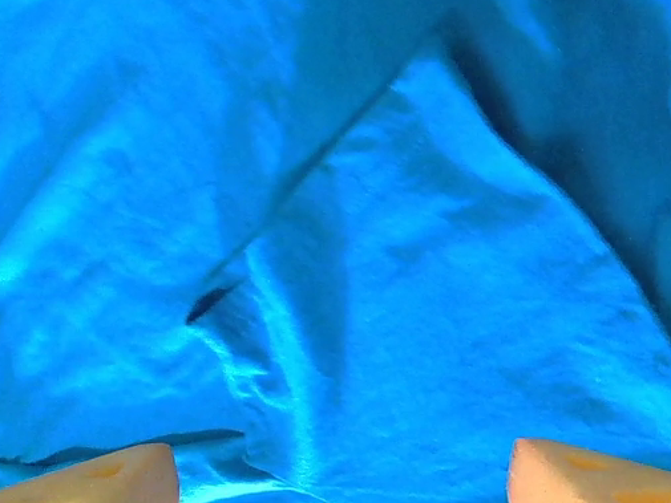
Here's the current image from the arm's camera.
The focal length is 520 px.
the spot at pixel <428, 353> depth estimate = 179 millimeters
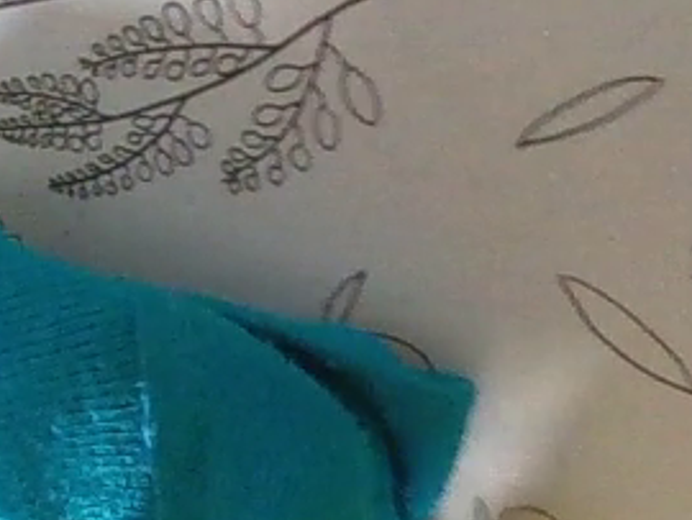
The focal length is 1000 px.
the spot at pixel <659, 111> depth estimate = 74 millimeters
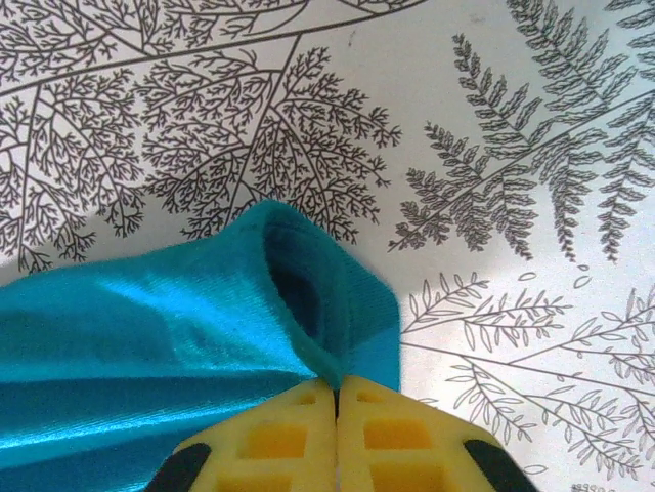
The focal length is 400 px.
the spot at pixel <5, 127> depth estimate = 94 millimeters
